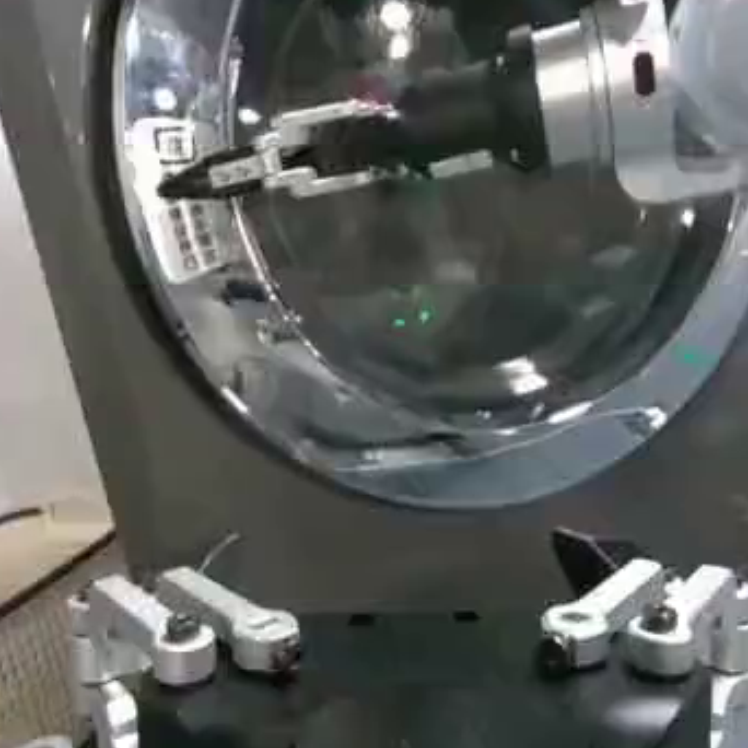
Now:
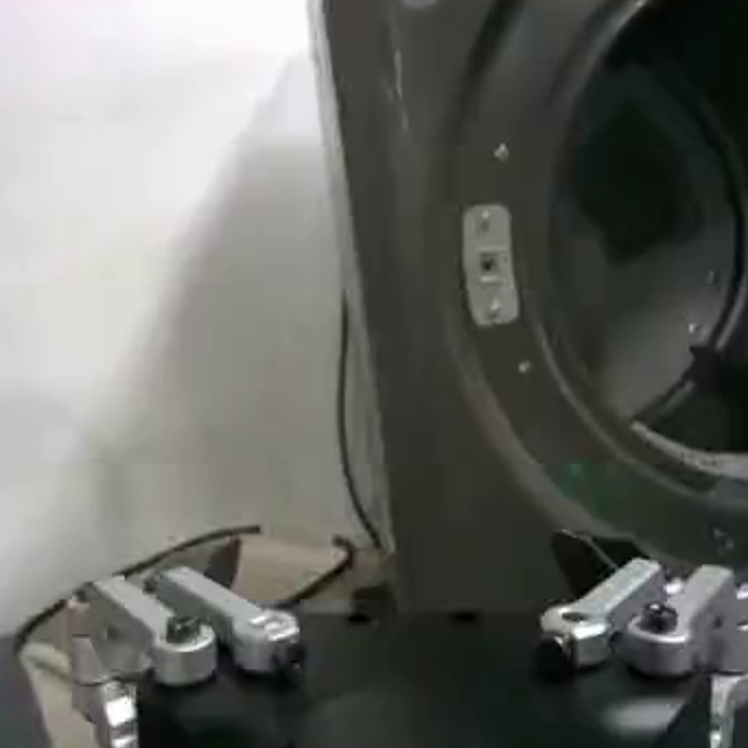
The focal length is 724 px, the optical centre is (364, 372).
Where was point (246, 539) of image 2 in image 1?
[25, 522]
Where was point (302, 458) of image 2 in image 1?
hidden
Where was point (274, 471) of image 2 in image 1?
[68, 451]
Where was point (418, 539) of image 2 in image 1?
[127, 490]
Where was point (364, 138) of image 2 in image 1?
[13, 83]
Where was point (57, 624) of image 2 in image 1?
out of view
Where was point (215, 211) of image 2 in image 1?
out of view
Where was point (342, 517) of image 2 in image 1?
hidden
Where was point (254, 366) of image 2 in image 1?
[33, 343]
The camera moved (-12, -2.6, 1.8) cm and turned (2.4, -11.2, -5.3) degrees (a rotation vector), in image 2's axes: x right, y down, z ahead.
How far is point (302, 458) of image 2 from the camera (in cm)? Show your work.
Match in image 1: hidden, so can't triangulate
Estimated depth ~ 139.1 cm
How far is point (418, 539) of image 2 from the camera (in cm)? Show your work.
Match in image 1: (127, 490)
Lens distortion: small
Corrected for the turn = (127, 490) rotated by (-2.4, 11.2, 5.3) degrees = (264, 500)
Parallax in x = 264 - 418 = -154 px
Pixels from centre = 264 - 364 = -100 px
Depth = (focal length * move right - pixels from centre * move ahead) / parallax = (724 * (-12) - (-100) * 1.8) / (-154) = (-8688 - (-180)) / (-154) = -8508 / (-154) = 55.2 cm
